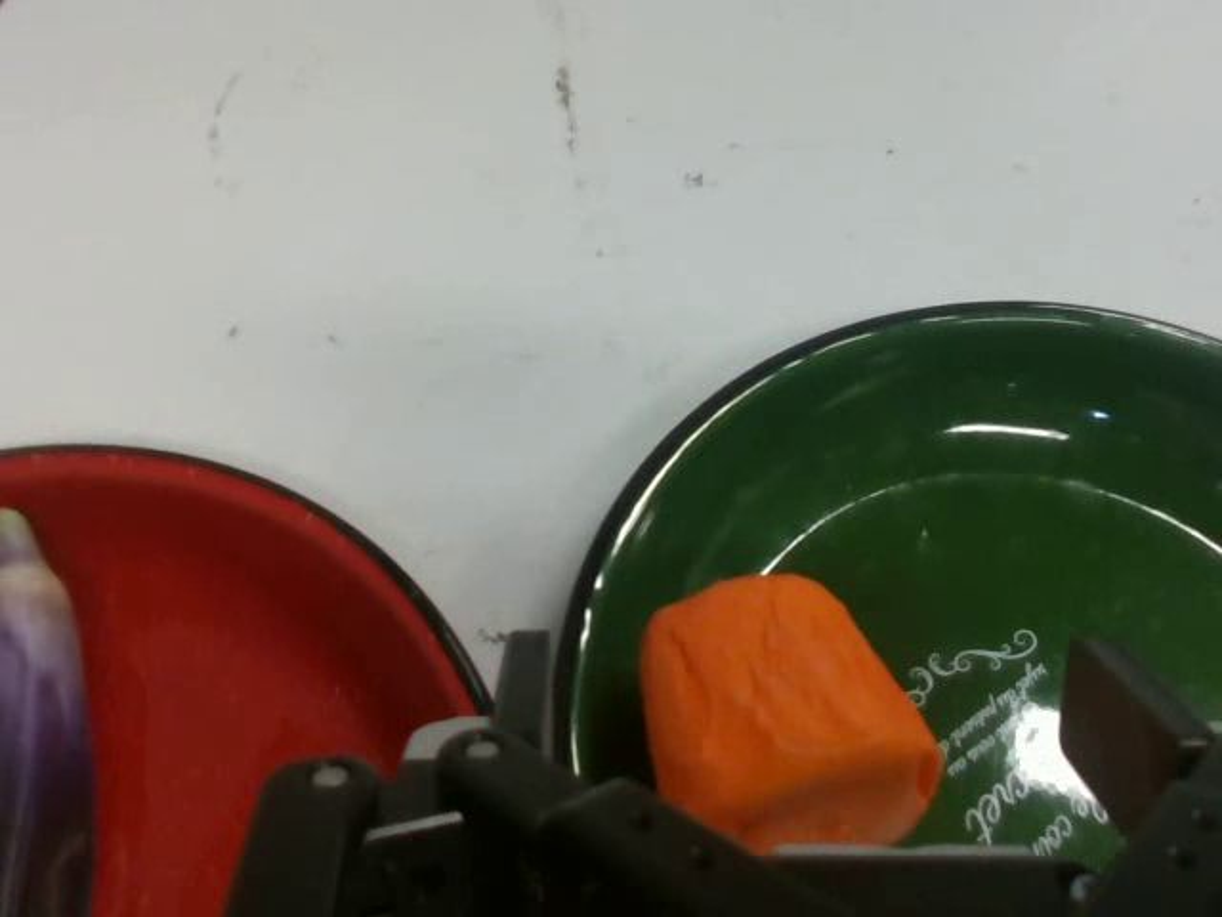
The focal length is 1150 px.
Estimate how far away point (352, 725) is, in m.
0.275
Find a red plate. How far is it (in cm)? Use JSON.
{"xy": [230, 633], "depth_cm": 28.7}
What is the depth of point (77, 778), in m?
0.258
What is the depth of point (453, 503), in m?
0.310
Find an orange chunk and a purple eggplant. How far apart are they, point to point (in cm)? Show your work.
Orange chunk: at (785, 719), depth ≈ 21.9 cm
Purple eggplant: at (37, 707), depth ≈ 25.2 cm
Offset across the image ≈ 15.7 cm
Depth offset = 25.2 - 21.9 = 3.3 cm
Distance = √(offset across the image² + depth offset²) = √(15.7² + 3.3²) = 16.0 cm
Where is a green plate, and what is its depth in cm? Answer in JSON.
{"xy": [1072, 440], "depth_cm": 29.8}
